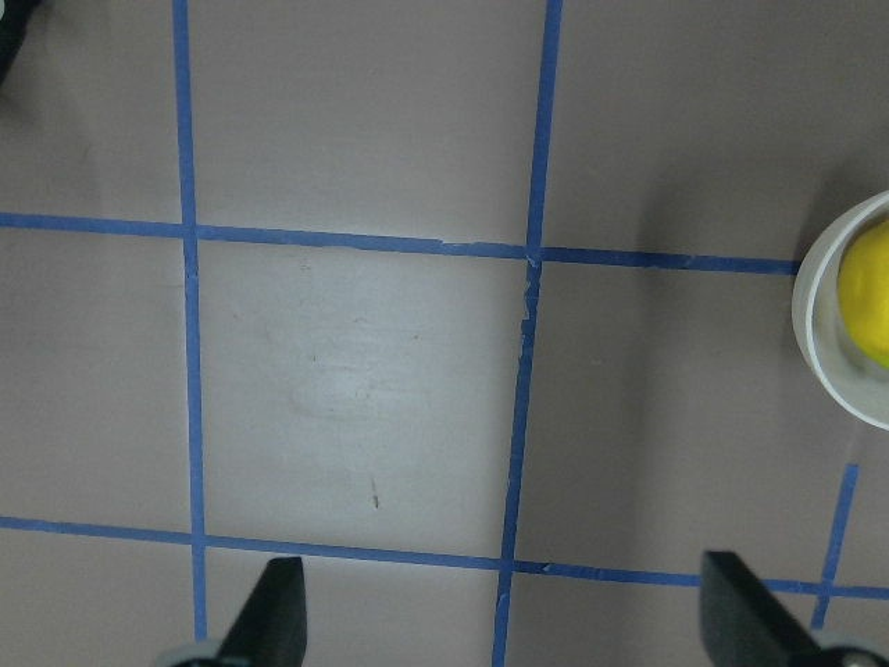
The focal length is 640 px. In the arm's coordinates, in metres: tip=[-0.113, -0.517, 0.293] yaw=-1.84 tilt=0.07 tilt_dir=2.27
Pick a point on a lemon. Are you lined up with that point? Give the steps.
Lemon: at (863, 284)
Where the gripper would land: (486, 343)
Offset right in the image ≈ 0.231 m
Offset up in the image ≈ 0.041 m
Image right, in the arm's axes = (cos(yaw), sin(yaw)) = (cos(-1.84), sin(-1.84)) = (-0.266, -0.964)
Image up, in the arm's axes = (-sin(yaw), cos(yaw)) = (0.964, -0.266)
Move = offset right · image right + offset up · image up = 0.231 · (-0.266, -0.964) + 0.041 · (0.964, -0.266) = (-0.022, -0.234) m
Goal = tip + move = (-0.113, -0.517) + (-0.022, -0.234) = (-0.135, -0.751) m
Length of the move = √((-0.022)² + (-0.234)²) = 0.235 m
Lined up (within 0.02 m)? 0.235 ≥ 0.02, so no
